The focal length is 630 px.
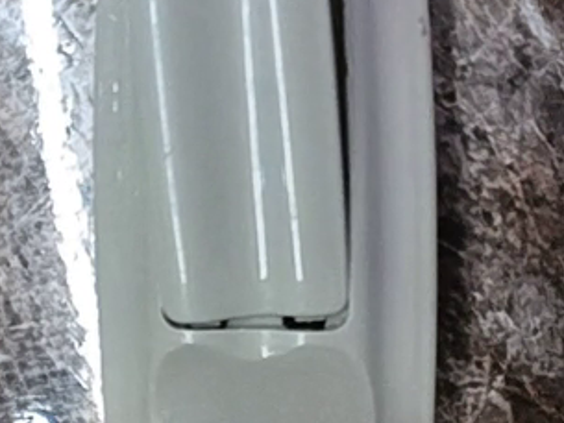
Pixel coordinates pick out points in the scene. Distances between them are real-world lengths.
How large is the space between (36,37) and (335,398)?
79 millimetres

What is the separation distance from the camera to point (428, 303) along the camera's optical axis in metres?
0.084

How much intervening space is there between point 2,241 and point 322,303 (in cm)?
6.1

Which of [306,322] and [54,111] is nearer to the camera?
[306,322]

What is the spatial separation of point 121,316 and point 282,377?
0.078 ft

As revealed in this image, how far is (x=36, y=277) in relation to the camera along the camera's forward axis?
105 millimetres

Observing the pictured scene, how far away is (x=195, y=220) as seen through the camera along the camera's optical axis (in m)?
0.076

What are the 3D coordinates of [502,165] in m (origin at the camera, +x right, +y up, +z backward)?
(0.036, 0.007, -0.099)

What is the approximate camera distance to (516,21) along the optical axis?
9.9 cm

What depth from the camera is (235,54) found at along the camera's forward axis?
72mm

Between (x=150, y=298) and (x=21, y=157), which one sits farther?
(x=21, y=157)

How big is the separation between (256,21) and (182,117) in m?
0.014

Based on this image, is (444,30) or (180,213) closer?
(180,213)

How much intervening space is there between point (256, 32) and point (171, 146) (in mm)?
17

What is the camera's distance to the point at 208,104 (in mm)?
73

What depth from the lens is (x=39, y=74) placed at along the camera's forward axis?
105 millimetres

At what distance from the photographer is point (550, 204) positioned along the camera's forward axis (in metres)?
0.099

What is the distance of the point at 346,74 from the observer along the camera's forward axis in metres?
0.078

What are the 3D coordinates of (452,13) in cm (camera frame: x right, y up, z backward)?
(2.9, 3.3, -10.0)

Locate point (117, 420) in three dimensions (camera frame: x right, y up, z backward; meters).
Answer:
(-0.023, -0.030, -0.086)
